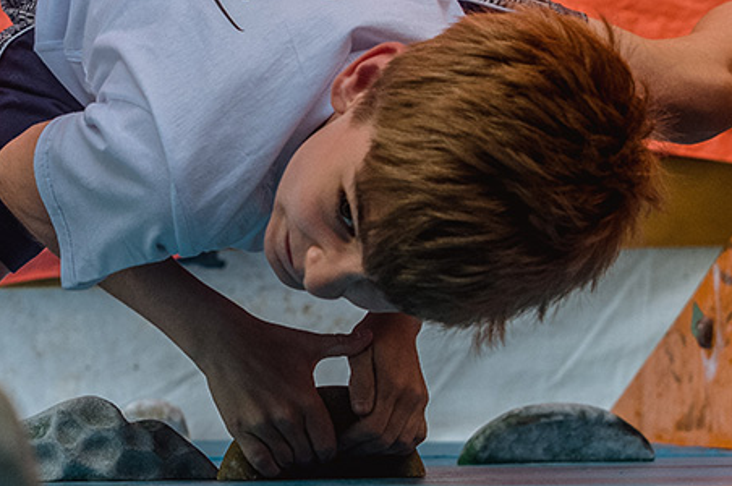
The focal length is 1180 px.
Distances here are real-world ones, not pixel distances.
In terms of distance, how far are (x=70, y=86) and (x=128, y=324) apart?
1.02m

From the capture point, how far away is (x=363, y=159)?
0.76m

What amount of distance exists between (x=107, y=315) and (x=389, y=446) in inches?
47.9

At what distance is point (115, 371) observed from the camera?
2.09m

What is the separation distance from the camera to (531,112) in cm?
74

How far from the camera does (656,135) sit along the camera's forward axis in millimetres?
904

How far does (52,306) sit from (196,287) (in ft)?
3.73

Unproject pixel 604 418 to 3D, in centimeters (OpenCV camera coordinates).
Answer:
(25, 19, 127)

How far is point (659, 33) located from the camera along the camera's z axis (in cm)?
193

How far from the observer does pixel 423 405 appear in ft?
3.36

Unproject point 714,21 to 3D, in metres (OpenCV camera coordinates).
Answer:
(0.30, -0.19, 1.03)

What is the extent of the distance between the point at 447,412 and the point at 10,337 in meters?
0.80

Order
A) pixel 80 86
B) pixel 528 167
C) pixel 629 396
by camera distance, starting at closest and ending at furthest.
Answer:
1. pixel 528 167
2. pixel 80 86
3. pixel 629 396

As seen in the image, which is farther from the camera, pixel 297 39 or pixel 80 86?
pixel 80 86

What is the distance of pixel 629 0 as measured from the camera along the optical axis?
6.33 ft

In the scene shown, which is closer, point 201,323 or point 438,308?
point 438,308

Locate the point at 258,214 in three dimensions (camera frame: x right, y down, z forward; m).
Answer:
(-0.08, -0.02, 0.90)

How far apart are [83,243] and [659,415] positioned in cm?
132

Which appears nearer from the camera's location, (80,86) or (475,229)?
(475,229)

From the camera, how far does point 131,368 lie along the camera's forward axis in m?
2.09

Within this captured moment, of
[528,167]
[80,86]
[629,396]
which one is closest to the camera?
[528,167]

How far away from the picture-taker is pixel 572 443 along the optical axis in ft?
4.16

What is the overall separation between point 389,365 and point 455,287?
0.85 ft
